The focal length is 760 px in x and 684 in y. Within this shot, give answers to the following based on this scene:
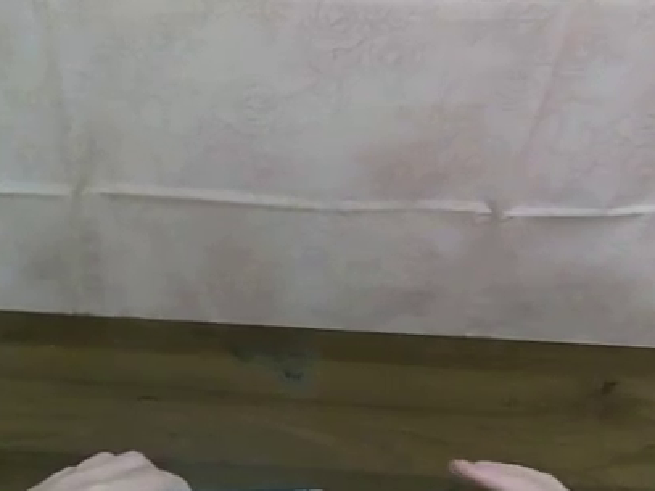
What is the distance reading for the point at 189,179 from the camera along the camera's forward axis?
62.1cm

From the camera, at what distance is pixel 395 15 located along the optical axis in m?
0.530

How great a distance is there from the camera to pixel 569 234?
70.1 centimetres

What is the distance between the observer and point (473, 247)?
697mm

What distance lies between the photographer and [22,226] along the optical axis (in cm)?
63.0

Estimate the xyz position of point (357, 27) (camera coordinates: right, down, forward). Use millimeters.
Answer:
(20, -166, 536)

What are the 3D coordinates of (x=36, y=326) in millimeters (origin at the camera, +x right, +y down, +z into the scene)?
(-269, 86, 681)

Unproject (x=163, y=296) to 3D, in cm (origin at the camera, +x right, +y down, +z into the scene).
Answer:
(-15.1, 5.3, 70.1)

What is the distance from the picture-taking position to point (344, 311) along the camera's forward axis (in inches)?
29.33

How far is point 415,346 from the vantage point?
0.761 meters

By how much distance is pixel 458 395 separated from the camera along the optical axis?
70.7 centimetres

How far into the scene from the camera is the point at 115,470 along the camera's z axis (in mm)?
433
